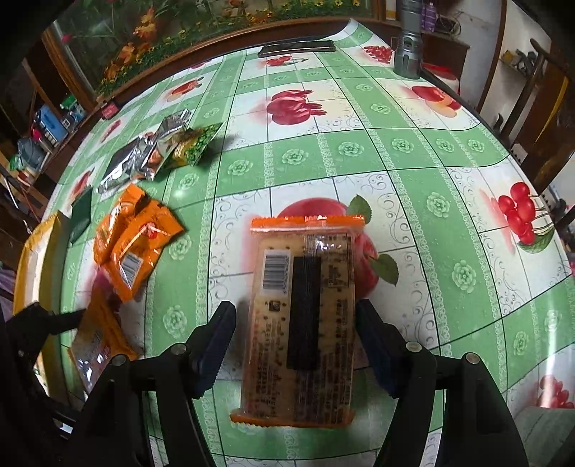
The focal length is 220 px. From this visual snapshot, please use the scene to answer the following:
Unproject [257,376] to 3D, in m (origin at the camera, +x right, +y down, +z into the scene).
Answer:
(-0.017, 0.063, 0.094)

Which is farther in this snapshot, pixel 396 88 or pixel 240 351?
pixel 396 88

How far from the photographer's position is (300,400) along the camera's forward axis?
0.286ft

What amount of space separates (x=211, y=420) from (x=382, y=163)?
229 mm

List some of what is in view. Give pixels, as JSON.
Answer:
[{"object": "clear-wrapped cracker bar", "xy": [302, 320]}]

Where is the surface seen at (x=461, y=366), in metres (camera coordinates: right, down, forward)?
(0.063, 0.045, 0.056)

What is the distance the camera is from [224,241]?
0.153m

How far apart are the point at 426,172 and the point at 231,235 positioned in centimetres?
16.6

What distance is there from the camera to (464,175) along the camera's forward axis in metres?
0.150

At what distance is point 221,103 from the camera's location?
0.810ft

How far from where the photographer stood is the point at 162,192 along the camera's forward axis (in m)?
0.187

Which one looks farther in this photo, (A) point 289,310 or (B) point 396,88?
(B) point 396,88

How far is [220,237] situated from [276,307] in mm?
75

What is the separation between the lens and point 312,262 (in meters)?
0.117

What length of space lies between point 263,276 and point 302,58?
1.341 feet

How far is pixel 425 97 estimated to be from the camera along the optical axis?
0.208 meters

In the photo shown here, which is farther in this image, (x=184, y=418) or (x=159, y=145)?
(x=159, y=145)

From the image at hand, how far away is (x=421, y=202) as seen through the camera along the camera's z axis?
145 millimetres
